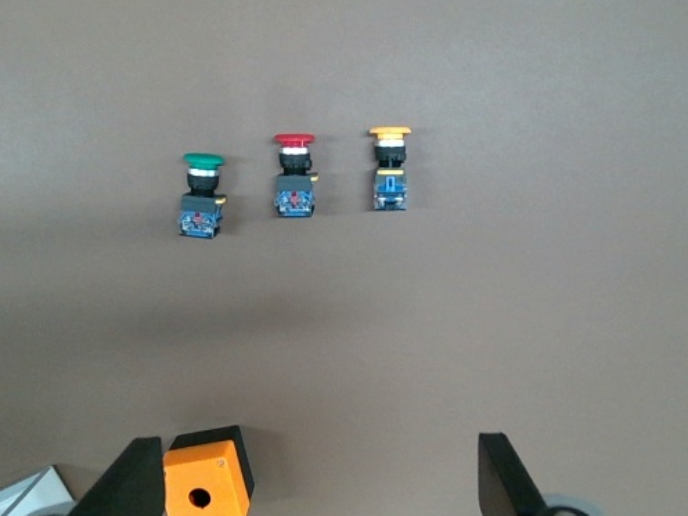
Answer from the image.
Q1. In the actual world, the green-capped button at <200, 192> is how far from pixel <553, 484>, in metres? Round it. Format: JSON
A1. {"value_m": 0.49}

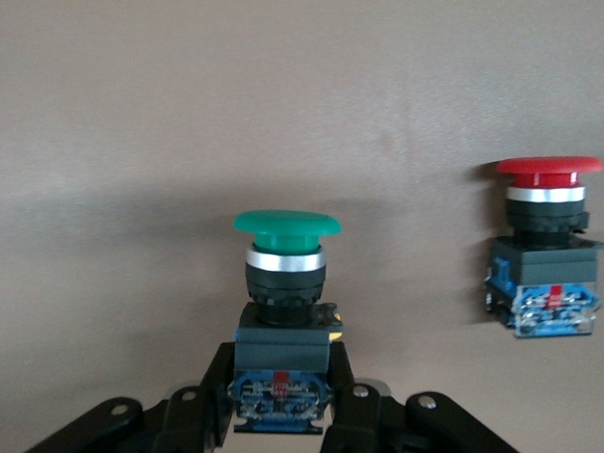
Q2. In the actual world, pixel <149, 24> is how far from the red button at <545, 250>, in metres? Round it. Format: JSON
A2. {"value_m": 0.20}

